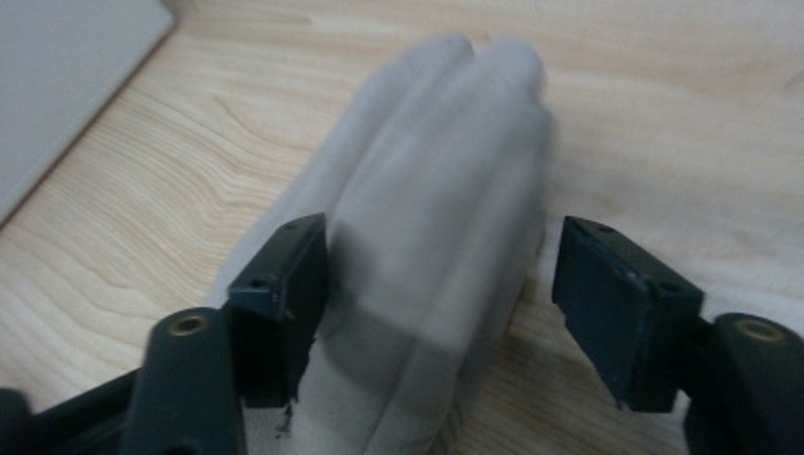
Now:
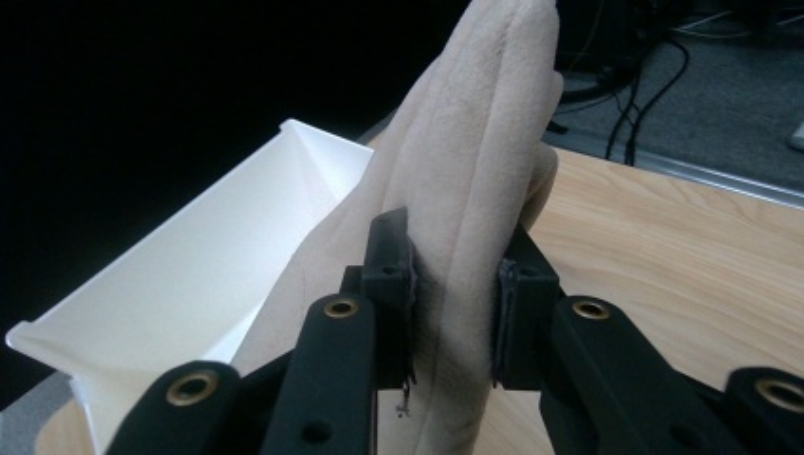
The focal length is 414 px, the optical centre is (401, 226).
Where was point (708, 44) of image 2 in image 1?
out of view
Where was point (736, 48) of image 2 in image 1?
out of view
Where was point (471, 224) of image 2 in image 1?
moved
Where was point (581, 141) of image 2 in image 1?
out of view
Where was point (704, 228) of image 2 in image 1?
out of view
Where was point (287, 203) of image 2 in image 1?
out of view
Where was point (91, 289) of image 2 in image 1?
out of view
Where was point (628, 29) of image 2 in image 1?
out of view
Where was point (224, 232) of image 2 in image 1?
out of view
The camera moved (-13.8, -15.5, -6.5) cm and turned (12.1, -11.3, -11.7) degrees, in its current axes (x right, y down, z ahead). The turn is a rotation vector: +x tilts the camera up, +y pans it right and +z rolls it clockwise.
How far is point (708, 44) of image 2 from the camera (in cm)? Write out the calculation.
In image 1: out of view, so can't triangulate
Depth by eye ≈ 147.9 cm
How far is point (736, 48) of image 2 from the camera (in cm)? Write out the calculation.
In image 1: out of view, so can't triangulate
Depth by eye ≈ 141.6 cm
